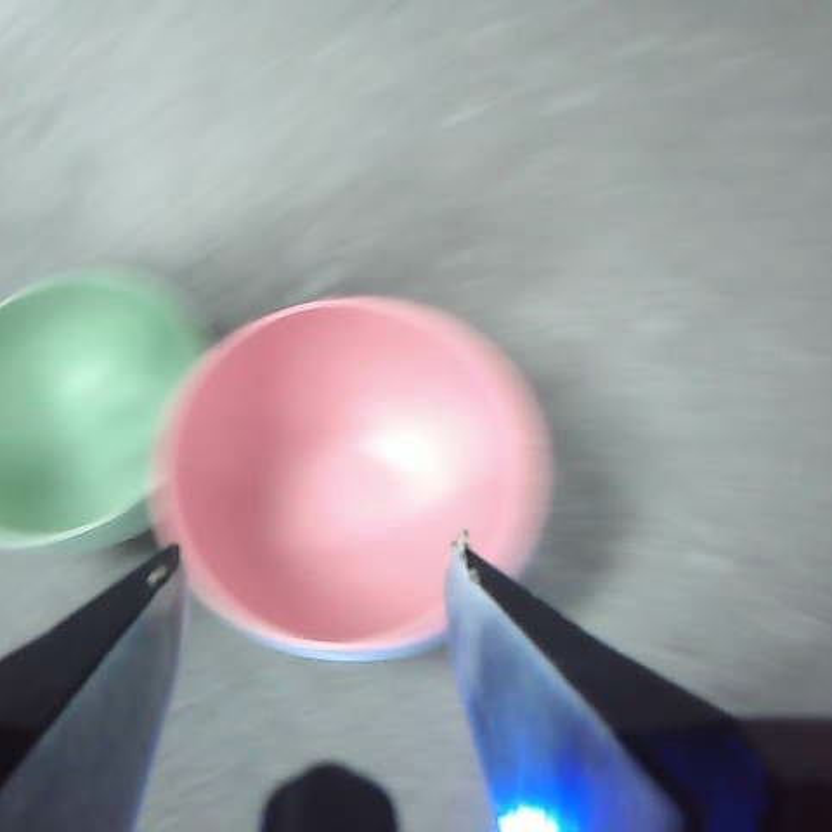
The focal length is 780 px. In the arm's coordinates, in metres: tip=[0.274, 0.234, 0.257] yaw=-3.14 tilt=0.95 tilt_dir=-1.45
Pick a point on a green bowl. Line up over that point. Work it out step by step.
Green bowl: at (39, 411)
Going straight down, the gripper lands at: (394, 775)
Gap right in the picture ~ -0.192 m
Gap up in the picture ~ 0.186 m
Picture right, in the arm's axes = (cos(yaw), sin(yaw)) = (cos(-3.14), sin(-3.14)) = (-1.000, -0.002)
Picture up, in the arm's axes = (-sin(yaw), cos(yaw)) = (0.002, -1.000)
Move = gap right * picture right + gap up * picture up = -0.192 * (-1.000, -0.002) + 0.186 * (0.002, -1.000) = (0.192, -0.186) m
New position = tip + move = (0.274, 0.234) + (0.192, -0.186) = (0.466, 0.048) m
Length of the move = sqrt(0.192**2 + (-0.186)**2) = 0.267 m
Lined up before moving (within 0.02 m)? 0.267 >= 0.02, so no
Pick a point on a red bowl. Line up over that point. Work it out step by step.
Red bowl: at (351, 432)
Going straight down, the gripper lands at: (394, 775)
Gap right in the picture ~ -0.014 m
Gap up in the picture ~ 0.156 m
Picture right, in the arm's axes = (cos(yaw), sin(yaw)) = (cos(-3.14), sin(-3.14)) = (-1.000, -0.002)
Picture up, in the arm's axes = (-sin(yaw), cos(yaw)) = (0.002, -1.000)
Move = gap right * picture right + gap up * picture up = -0.014 * (-1.000, -0.002) + 0.156 * (0.002, -1.000) = (0.014, -0.156) m
New position = tip + move = (0.274, 0.234) + (0.014, -0.156) = (0.288, 0.078) m
Length of the move = sqrt(0.014**2 + (-0.156)**2) = 0.157 m
Lined up before moving (within 0.02 m)? 0.157 >= 0.02, so no
